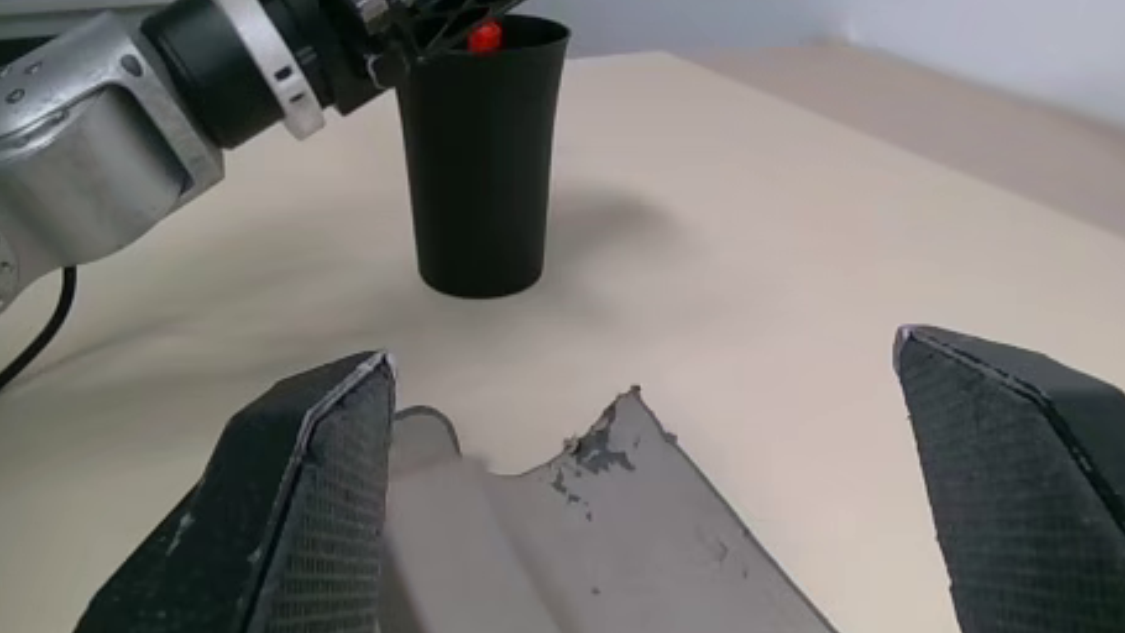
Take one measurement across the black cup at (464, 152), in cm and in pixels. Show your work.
Real size ~ 6.2 cm
Opposite edges: (407, 146), (550, 163)
Size in the image = sqrt((550 - 407)**2 + (163 - 146)**2) = 144 px
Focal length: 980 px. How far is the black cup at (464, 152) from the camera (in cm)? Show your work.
Distance = focal length * real size / size in the image = 980 * 6.2 / 144 = 42.2 cm
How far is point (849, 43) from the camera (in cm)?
91.2
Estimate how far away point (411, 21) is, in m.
0.302
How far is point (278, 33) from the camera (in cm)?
29.6
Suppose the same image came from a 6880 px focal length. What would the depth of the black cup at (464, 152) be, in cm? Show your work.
Distance = focal length * real size / size in the image = 6880 * 6.2 / 144 = 296.2 cm
